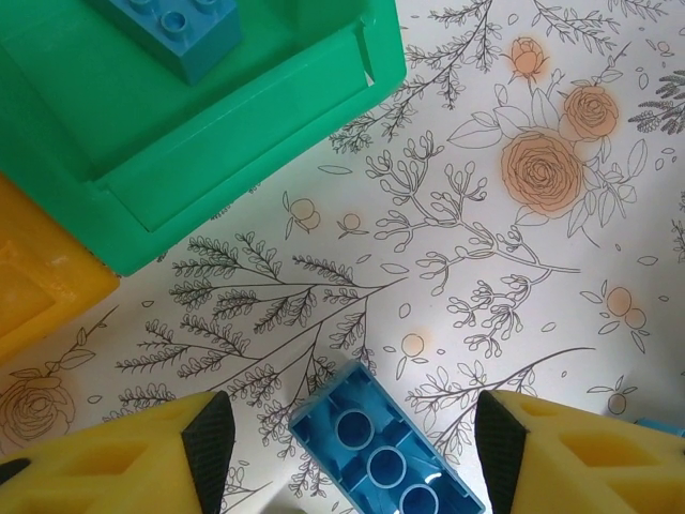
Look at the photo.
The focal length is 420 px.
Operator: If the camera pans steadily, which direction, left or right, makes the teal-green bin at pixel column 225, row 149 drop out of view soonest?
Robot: right
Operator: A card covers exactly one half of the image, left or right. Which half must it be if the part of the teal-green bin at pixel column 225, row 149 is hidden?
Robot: left
